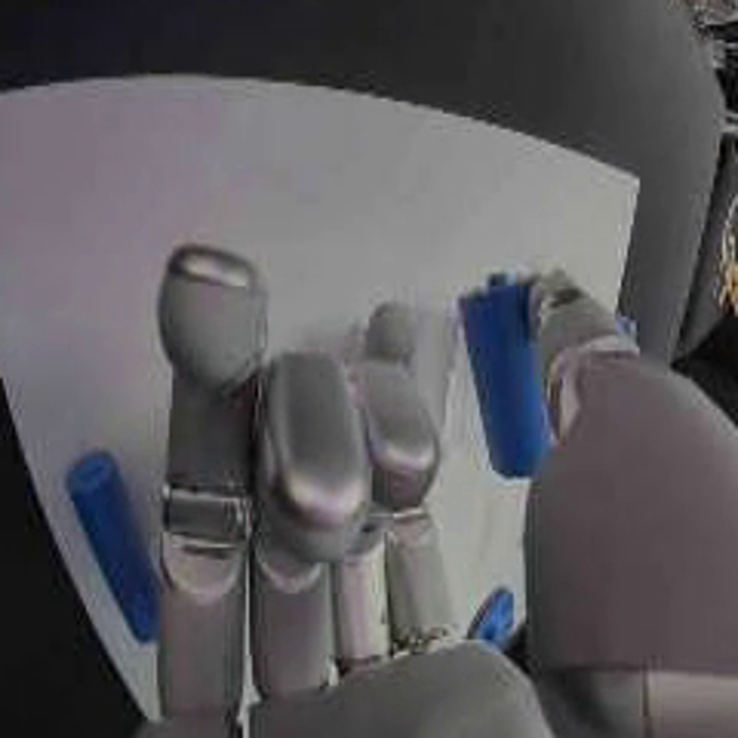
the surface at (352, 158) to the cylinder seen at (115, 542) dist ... 11.7 cm
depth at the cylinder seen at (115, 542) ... 10.1 cm
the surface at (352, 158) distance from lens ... 13.5 cm
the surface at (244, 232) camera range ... 12.1 cm
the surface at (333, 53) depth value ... 12.0 cm
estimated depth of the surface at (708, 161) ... 42.2 cm
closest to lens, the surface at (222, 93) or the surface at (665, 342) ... the surface at (222, 93)
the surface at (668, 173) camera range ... 32.7 cm
